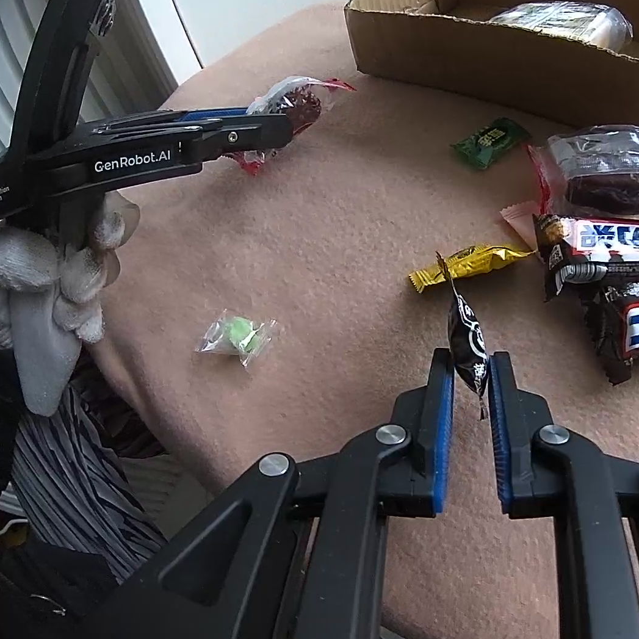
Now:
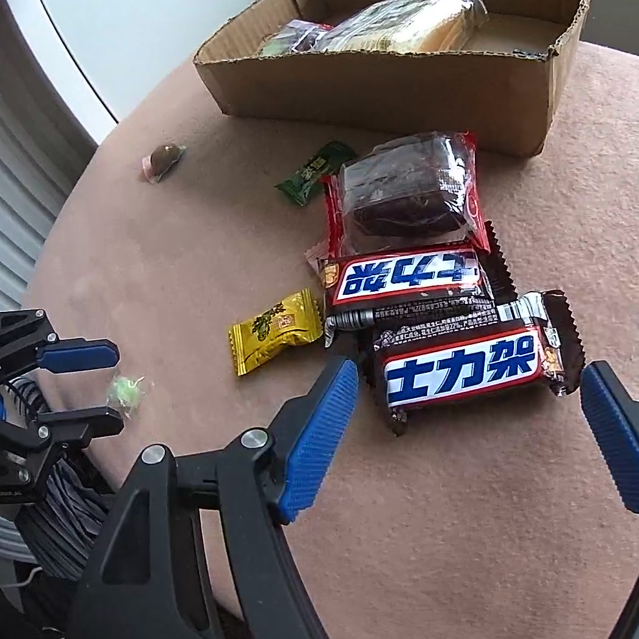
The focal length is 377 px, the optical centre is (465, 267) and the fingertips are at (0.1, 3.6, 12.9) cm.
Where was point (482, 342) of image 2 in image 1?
out of view
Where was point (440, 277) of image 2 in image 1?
out of view
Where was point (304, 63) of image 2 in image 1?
[504, 36]
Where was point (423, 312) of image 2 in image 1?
out of view
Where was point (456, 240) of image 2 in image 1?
out of view
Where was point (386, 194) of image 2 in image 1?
[611, 168]
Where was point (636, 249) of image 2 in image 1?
out of view
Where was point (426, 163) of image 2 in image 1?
out of view
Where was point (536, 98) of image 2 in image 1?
out of view
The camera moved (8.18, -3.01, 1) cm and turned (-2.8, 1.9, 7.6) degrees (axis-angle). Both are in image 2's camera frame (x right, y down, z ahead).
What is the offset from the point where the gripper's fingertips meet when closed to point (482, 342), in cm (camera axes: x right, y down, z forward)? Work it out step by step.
Same point in image 1: out of view, so can't triangulate
Depth by eye: about 12.3 cm
Right of the camera = (x - centre x) * depth / focal length = (482 - 465) * 12.3 / 377 = 0.6 cm
Down from the camera = (y - centre y) * depth / focal length = (342 - 267) * 12.3 / 377 = 2.4 cm
From the fingertips = (right, down, depth) - fingertips = (0.6, 2.4, 12.3) - (0.1, 3.6, 12.9) = (0.5, -1.2, -0.6) cm
Between the fingers? maybe
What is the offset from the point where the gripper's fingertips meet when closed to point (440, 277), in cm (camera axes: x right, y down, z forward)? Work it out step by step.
Same point in image 1: out of view, so can't triangulate
Depth by eye: about 13.9 cm
Right of the camera = (x - centre x) * depth / focal length = (440 - 465) * 13.9 / 377 = -0.9 cm
Down from the camera = (y - centre y) * depth / focal length = (277 - 267) * 13.9 / 377 = 0.4 cm
From the fingertips = (right, down, depth) - fingertips = (-0.9, 0.4, 13.9) - (0.1, 3.6, 12.9) = (-1.0, -3.2, 1.0) cm
Between the fingers? no
